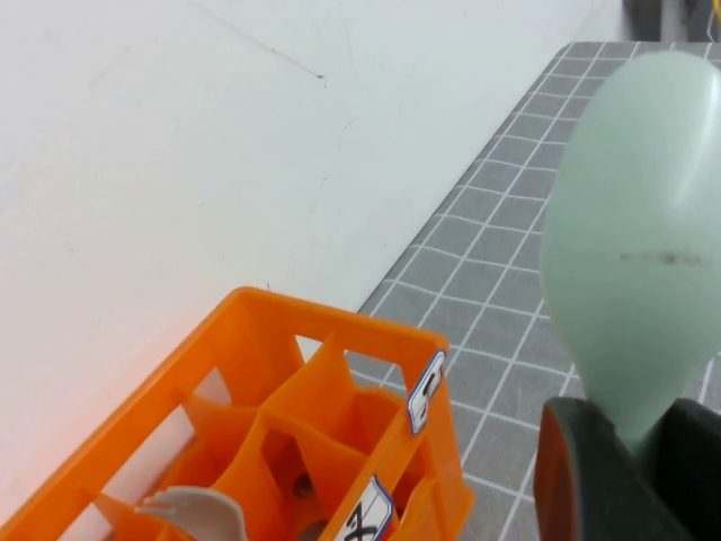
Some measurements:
- Tell me which of the grey-green fork at (198, 514) and the holder at (338, 337) sits nearer to the lens.
(A) the grey-green fork
(B) the holder
- (A)
- how far the holder at (338, 337) from the surface at (133, 23)
(A) 29.3 centimeters
(B) 18.3 centimeters
- (B)
- How far from the camera would you say the surface at (423, 450) is?
(A) 32.6 centimeters
(B) 58.3 centimeters
- (A)
- How far from the camera would you say the surface at (205, 143) is?
(A) 19.2 centimeters
(B) 37.5 centimeters
- (B)
